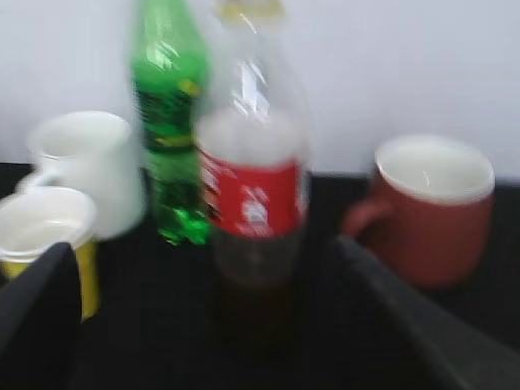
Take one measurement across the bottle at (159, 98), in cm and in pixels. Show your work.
Physical span ≈ 4.7 cm
Edge pixels: (137, 98), (199, 98)
Apparent span = 199 - 137 = 62 px
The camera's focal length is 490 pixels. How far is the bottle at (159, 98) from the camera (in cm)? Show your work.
Distance = focal length · physical span / apparent span = 490 · 4.7 / 62 = 37.1 cm
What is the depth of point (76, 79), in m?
0.565
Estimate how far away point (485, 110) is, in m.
0.510
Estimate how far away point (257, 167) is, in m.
0.293
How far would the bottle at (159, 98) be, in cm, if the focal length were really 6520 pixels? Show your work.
Distance = focal length · physical span / apparent span = 6520 · 4.7 / 62 = 494.3 cm
